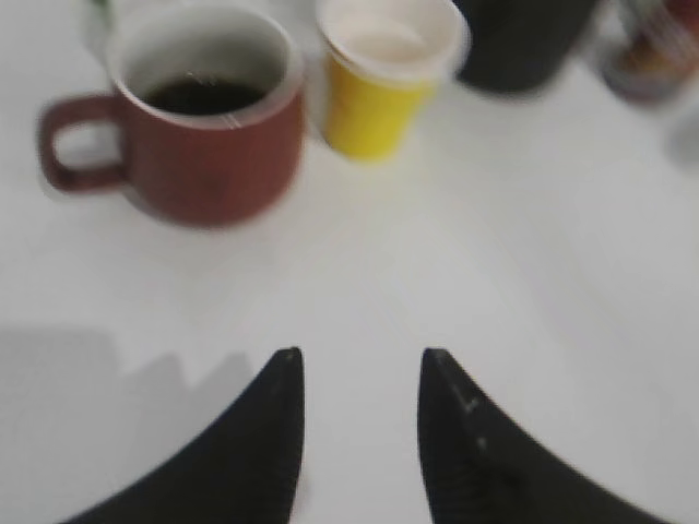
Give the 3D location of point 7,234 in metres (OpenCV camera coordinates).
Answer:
(-0.165, -0.005, 0.261)

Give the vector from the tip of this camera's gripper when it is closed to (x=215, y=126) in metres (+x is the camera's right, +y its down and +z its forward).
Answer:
(-0.054, -0.078, 0.089)

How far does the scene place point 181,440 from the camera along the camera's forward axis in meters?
0.230

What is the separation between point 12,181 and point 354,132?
17.4 cm

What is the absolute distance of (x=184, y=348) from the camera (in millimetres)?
245

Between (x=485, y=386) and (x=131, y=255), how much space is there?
178mm

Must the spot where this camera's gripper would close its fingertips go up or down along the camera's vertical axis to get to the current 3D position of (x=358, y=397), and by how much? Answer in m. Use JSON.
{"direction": "down", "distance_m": 0.037}

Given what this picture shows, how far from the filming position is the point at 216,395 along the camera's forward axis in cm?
23.8

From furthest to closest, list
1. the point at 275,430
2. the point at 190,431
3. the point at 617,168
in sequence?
the point at 617,168, the point at 190,431, the point at 275,430

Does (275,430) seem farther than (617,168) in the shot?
No

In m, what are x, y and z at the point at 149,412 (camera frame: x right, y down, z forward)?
(-0.087, 0.073, 0.234)

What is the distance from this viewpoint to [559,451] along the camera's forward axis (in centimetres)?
23.8

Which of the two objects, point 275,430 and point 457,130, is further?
point 457,130

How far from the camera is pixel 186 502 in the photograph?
65mm

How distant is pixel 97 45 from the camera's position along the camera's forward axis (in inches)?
12.32

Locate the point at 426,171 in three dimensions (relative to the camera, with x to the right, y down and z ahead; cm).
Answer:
(4.1, -3.9, 28.8)

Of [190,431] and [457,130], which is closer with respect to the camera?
[190,431]

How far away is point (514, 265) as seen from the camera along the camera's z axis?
0.270m

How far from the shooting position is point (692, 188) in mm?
295

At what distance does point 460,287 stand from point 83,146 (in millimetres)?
207

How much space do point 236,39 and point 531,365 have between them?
0.661ft

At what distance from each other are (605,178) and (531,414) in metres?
0.136

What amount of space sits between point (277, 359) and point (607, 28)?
0.327 m

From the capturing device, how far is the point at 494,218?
27.9 cm

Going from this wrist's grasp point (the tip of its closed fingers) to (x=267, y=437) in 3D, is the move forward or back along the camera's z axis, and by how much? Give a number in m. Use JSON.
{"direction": "back", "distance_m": 0.039}

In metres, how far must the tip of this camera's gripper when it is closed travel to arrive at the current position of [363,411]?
0.126

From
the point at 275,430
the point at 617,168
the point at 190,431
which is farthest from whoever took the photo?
the point at 617,168
